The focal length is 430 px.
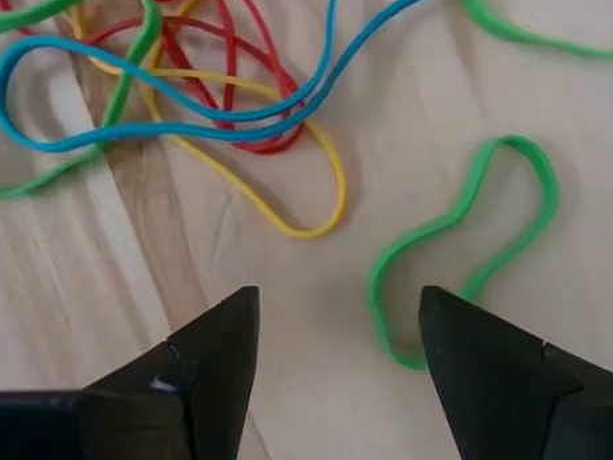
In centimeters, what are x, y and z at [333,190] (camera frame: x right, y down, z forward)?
(0.8, -1.1, 11.9)

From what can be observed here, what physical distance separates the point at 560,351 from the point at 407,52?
86 mm

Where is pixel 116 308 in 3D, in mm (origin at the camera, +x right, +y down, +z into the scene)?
(-52, 21, 117)

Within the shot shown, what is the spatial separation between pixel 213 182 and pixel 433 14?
7.6cm

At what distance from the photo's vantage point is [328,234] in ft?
0.39

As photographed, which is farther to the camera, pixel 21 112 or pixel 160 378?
pixel 21 112

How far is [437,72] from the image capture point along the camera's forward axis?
120 millimetres

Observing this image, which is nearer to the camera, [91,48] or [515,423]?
[515,423]

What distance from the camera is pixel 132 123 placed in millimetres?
116

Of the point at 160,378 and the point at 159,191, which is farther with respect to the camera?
the point at 159,191

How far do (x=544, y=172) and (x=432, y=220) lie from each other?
0.04 meters

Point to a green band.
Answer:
(460, 244)

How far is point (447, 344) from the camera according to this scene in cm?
8.9

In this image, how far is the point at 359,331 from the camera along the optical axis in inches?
4.77

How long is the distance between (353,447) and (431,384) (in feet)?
0.09

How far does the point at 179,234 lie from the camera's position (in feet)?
0.39

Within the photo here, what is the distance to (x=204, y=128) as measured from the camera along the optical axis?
0.364 ft

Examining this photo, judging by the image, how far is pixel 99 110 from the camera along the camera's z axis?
115 millimetres
